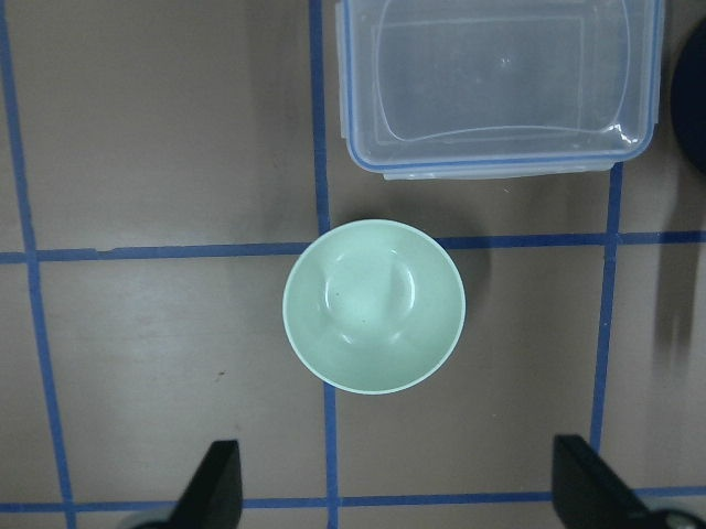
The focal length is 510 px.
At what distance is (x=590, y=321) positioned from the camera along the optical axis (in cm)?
43.5

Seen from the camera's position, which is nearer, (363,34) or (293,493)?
(363,34)

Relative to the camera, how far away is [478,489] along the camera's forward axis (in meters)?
0.47

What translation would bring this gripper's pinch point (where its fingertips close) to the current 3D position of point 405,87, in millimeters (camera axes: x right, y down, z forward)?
(20, -170, 164)

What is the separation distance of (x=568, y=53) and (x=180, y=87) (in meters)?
0.28

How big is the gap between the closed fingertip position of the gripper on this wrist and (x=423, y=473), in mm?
336

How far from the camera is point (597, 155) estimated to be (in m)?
0.33

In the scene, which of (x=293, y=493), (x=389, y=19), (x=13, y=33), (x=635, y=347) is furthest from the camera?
(x=293, y=493)

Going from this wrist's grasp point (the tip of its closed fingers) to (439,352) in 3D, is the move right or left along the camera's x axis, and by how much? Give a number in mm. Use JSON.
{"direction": "right", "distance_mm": 52}

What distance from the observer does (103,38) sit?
39.1 centimetres

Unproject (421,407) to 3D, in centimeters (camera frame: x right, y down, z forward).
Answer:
(5.9, 12.6, 45.2)

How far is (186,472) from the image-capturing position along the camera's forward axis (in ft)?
1.53

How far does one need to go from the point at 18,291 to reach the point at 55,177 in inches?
4.10

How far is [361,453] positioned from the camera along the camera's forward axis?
46.1cm

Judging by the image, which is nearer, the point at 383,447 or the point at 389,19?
the point at 389,19

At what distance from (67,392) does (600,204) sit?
48.1 cm

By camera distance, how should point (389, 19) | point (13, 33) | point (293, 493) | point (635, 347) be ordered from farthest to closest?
point (293, 493) > point (635, 347) > point (13, 33) > point (389, 19)

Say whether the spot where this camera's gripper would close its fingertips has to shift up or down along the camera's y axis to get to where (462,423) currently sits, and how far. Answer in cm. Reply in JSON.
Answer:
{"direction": "down", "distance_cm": 8.4}

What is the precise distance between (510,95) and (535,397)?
0.26 metres

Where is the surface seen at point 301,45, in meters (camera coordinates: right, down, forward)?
(-0.041, -0.167, 0.392)

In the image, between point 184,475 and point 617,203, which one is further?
point 184,475

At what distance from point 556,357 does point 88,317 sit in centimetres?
40.2

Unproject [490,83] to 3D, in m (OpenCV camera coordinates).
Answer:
(0.085, -0.115, 0.325)

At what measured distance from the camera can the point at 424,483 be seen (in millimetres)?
467

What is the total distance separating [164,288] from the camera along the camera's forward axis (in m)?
0.43

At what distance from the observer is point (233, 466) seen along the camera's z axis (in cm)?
13.8

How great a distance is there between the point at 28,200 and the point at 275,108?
216 millimetres
